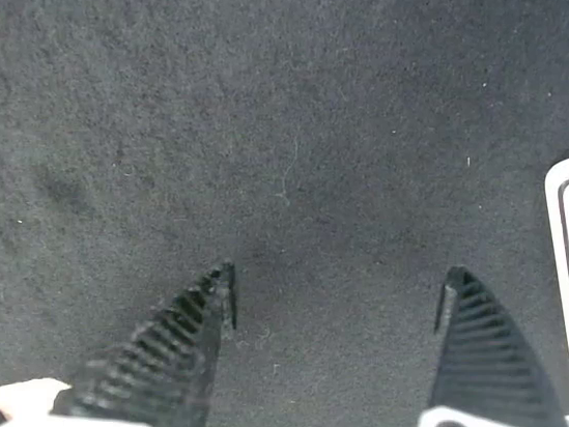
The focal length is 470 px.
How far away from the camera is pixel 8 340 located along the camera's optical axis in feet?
0.725

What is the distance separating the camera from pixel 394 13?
0.160 metres

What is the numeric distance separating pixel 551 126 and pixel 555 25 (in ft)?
0.115

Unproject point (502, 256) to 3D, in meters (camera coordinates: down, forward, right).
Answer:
(0.018, 0.198, 0.090)

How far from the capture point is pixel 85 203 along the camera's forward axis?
191mm

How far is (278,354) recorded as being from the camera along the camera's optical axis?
22.2 centimetres

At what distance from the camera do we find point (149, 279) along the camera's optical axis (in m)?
0.205

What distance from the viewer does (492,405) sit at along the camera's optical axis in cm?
8.3

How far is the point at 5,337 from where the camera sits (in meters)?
0.220

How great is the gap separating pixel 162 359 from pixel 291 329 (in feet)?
0.409

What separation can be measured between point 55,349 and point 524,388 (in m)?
0.208

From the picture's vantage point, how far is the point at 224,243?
19.7cm

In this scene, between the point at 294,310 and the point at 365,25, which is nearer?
the point at 365,25

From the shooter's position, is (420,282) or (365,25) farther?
(420,282)

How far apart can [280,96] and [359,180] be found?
0.045m

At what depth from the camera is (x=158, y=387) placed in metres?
0.090

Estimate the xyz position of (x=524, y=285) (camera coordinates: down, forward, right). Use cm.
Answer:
(3.1, 20.3, 10.2)

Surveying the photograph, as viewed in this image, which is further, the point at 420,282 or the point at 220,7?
the point at 420,282

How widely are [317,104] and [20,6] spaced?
0.108 meters

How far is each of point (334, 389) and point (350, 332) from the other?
35 mm

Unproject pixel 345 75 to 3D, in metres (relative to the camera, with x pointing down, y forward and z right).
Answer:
(-0.049, 0.168, 0.022)
